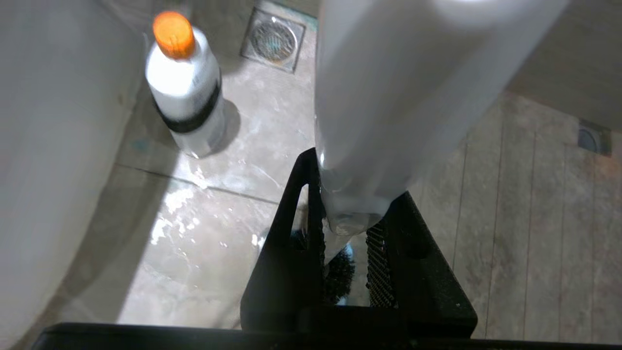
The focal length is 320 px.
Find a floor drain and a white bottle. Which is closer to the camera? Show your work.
Floor drain: at (273, 39), depth ≈ 56.5 cm
White bottle: at (182, 71), depth ≈ 28.0 cm
Comparison: 28.0 < 56.5
Closer: white bottle
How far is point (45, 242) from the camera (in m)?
0.36
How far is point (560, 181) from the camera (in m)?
0.64
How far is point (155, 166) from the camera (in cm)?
47.6
